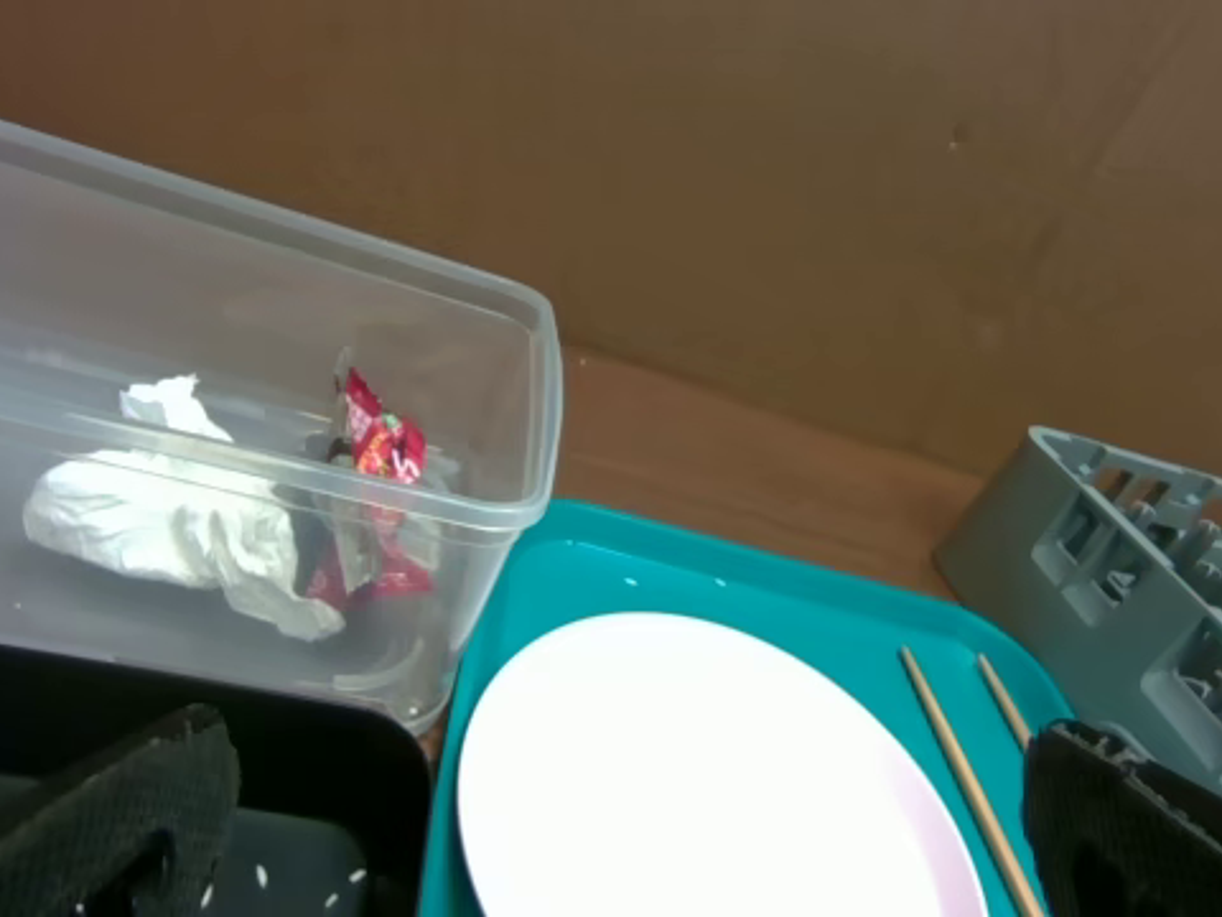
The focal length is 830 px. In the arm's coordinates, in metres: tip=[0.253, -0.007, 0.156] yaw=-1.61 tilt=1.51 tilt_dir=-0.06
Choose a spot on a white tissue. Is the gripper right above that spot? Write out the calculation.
White tissue: pixel (176, 520)
Where the gripper would land: below the picture
Offset right in the picture ~ -0.116 m
Offset up in the picture ~ 0.166 m
Picture right, in the arm's axes = (cos(yaw), sin(yaw)) = (cos(-1.61), sin(-1.61)) = (-0.039, -0.999)
Picture up, in the arm's axes = (-sin(yaw), cos(yaw)) = (0.999, -0.039)
Move = offset right * picture right + offset up * picture up = -0.116 * (-0.039, -0.999) + 0.166 * (0.999, -0.039) = (0.170, 0.109) m
Target = tip + move = (0.253, -0.007) + (0.170, 0.109) = (0.423, 0.102) m
Length of the move = sqrt(0.170**2 + 0.109**2) = 0.202 m
Lined up (within 0.02 m)? 0.202 >= 0.02, so no
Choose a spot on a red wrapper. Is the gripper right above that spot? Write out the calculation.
Red wrapper: pixel (383, 449)
Where the gripper would land: below the picture
Offset right in the picture ~ -0.068 m
Offset up in the picture ~ 0.261 m
Picture right, in the arm's axes = (cos(yaw), sin(yaw)) = (cos(-1.61), sin(-1.61)) = (-0.039, -0.999)
Picture up, in the arm's axes = (-sin(yaw), cos(yaw)) = (0.999, -0.039)
Move = offset right * picture right + offset up * picture up = -0.068 * (-0.039, -0.999) + 0.261 * (0.999, -0.039) = (0.263, 0.058) m
Target = tip + move = (0.253, -0.007) + (0.263, 0.058) = (0.516, 0.051) m
Length of the move = sqrt(0.263**2 + 0.058**2) = 0.269 m
Lined up (within 0.02 m)? 0.269 >= 0.02, so no
